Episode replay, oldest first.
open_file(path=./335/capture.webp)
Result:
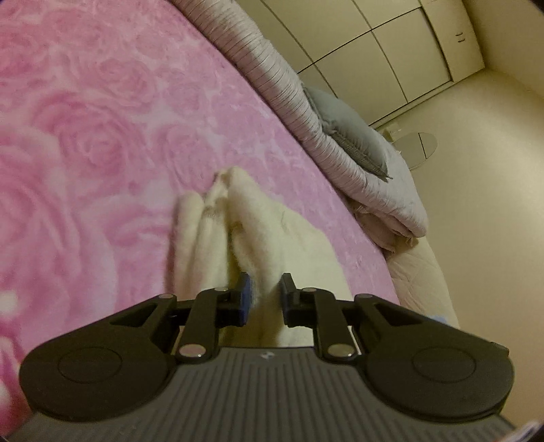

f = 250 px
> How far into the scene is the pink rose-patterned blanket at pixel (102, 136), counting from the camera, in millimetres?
170 millimeters
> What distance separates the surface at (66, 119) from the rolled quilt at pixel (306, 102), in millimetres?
726 millimeters
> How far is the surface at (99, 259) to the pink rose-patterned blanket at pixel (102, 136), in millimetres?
107 millimeters
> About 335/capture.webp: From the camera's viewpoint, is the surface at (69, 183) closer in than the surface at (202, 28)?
yes
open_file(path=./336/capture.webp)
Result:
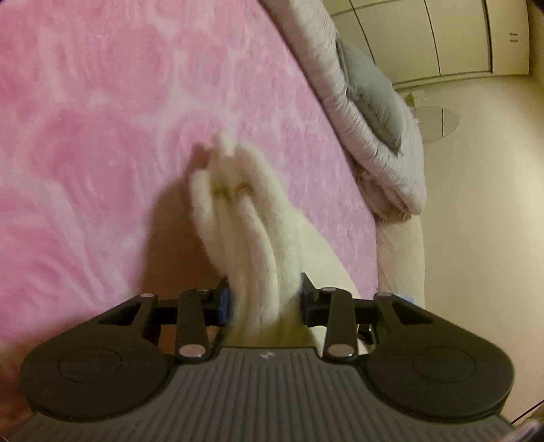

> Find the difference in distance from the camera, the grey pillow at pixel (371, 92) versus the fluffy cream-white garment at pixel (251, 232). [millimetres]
628 millimeters
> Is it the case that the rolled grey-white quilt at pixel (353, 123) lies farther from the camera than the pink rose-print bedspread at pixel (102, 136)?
yes
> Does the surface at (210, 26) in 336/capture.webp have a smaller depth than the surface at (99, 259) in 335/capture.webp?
no
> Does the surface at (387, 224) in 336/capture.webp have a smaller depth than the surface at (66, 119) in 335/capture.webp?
no
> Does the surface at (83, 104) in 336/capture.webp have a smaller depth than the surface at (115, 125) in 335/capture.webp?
yes
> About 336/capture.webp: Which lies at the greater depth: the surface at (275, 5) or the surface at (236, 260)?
the surface at (275, 5)
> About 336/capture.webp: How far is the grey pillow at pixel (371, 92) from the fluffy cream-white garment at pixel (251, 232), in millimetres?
852 millimeters
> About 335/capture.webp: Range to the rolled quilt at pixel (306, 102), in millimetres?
744 millimeters
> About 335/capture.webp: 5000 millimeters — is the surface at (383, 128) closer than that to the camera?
yes
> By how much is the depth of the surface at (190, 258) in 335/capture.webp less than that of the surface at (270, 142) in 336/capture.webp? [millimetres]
223 millimeters
